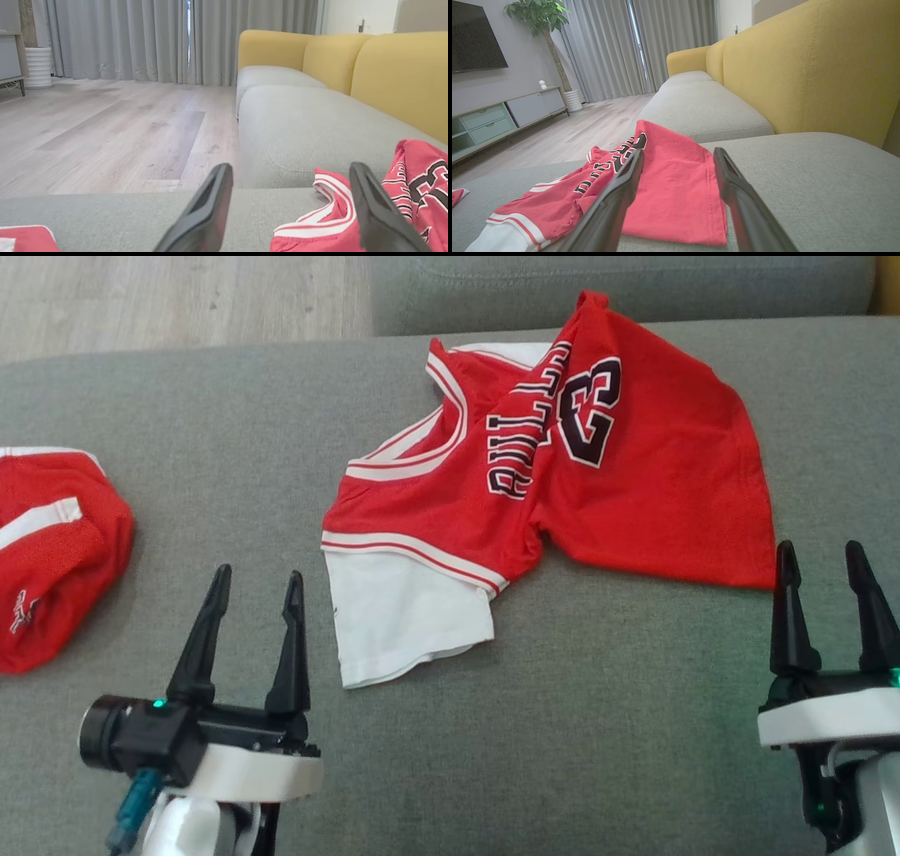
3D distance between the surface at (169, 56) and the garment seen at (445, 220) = 357 cm
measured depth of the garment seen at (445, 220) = 27 cm
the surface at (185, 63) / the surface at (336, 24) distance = 176 cm
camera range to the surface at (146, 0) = 349 cm
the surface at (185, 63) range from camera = 364 cm
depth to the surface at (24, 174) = 134 cm
